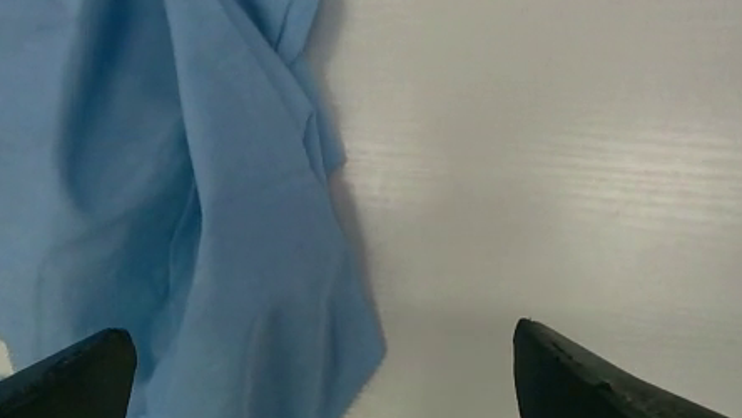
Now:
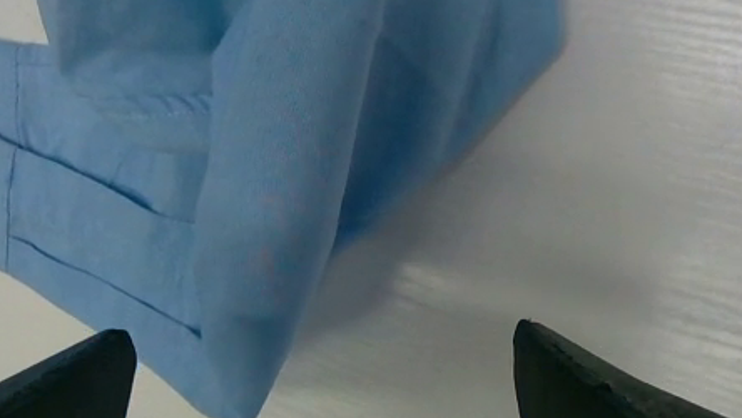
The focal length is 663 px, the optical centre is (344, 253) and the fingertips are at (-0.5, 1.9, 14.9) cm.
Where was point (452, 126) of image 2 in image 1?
[319, 411]
